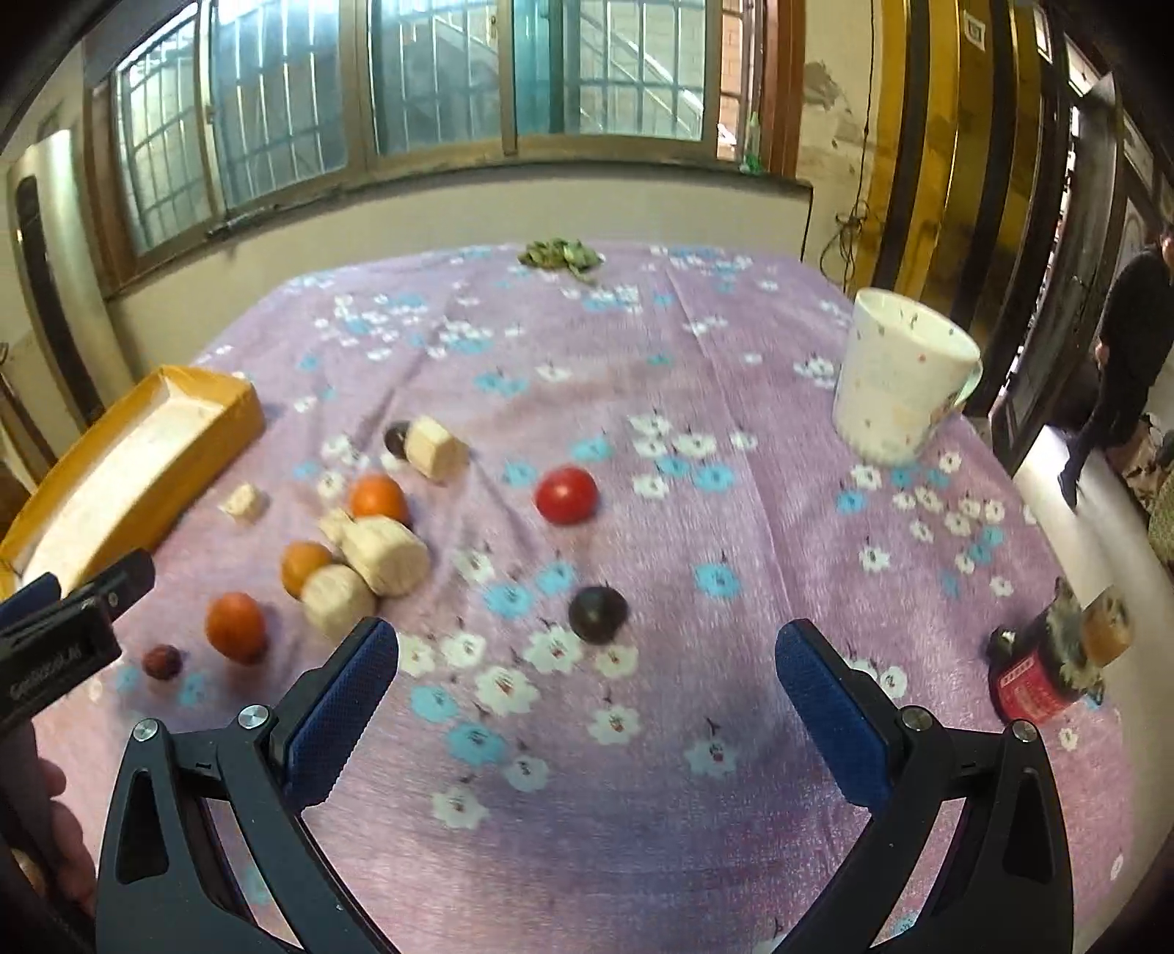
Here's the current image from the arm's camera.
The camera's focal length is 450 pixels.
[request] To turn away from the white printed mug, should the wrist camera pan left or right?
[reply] left
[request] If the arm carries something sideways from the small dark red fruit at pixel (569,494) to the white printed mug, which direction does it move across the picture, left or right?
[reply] right
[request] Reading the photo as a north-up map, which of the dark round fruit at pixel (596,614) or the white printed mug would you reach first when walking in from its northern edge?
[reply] the white printed mug
